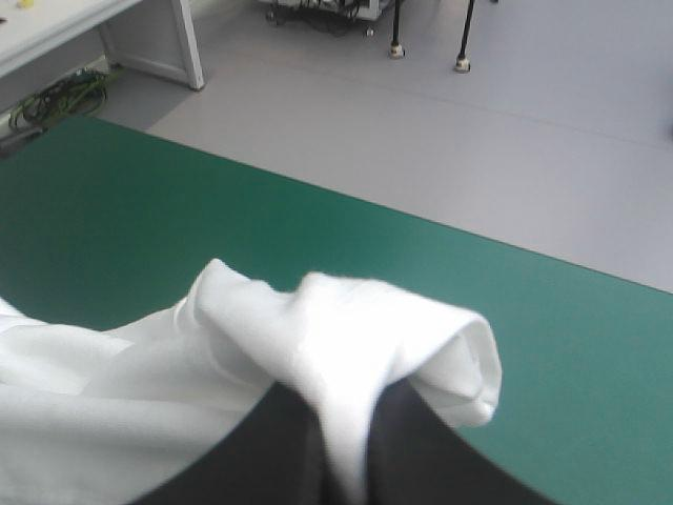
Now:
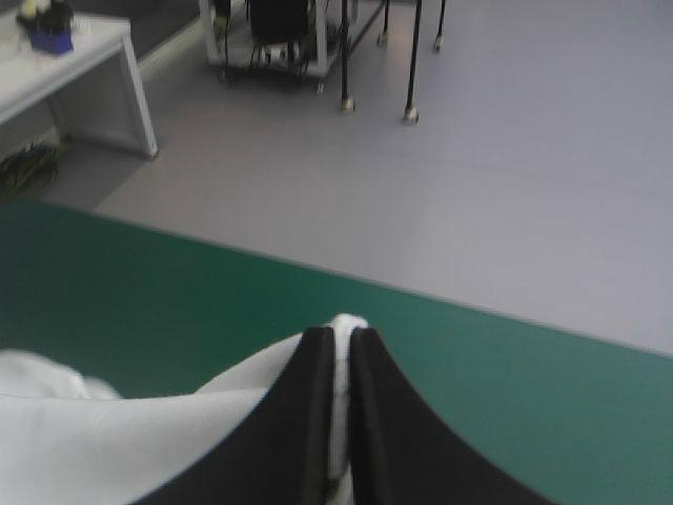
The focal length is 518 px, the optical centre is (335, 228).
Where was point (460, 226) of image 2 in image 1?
[504, 184]
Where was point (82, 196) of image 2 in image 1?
[129, 125]
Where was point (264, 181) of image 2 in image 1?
[307, 123]
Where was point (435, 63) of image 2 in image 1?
[495, 11]
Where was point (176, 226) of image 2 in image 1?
[218, 162]
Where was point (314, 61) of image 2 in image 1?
[366, 5]
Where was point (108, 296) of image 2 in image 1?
[159, 215]
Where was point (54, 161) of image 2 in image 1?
[103, 87]
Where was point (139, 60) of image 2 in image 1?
out of view
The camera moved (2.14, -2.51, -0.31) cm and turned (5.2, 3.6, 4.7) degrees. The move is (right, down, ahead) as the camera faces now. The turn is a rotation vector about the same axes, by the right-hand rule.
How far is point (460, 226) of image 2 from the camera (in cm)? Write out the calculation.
Match in image 1: (504, 184)
Lens distortion: small
Corrected for the turn = (504, 184) rotated by (-5.2, -3.6, -4.7) degrees = (466, 219)
Shift in y = 219 - 226 = -7 px, too small to triangulate
Estimated depth ~ 208.7 cm
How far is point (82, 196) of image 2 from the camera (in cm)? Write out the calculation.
Match in image 1: (129, 125)
Lens distortion: small
Corrected for the turn = (129, 125) rotated by (-5.2, -3.6, -4.7) degrees = (87, 190)
Shift in y = 190 - 196 = -6 px, too small to triangulate
Estimated depth ~ 225.8 cm
